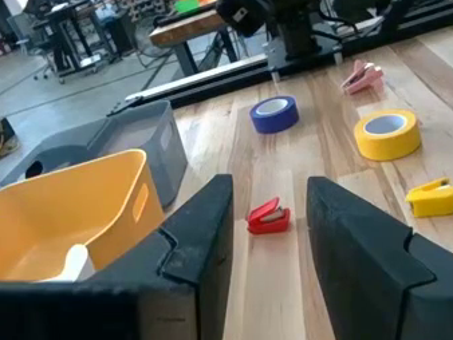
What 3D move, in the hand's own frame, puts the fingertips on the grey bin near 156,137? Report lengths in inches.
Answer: Left: 4.0 in, down: 4.9 in, forward: 14.4 in.
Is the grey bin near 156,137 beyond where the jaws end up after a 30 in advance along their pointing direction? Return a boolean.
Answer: False
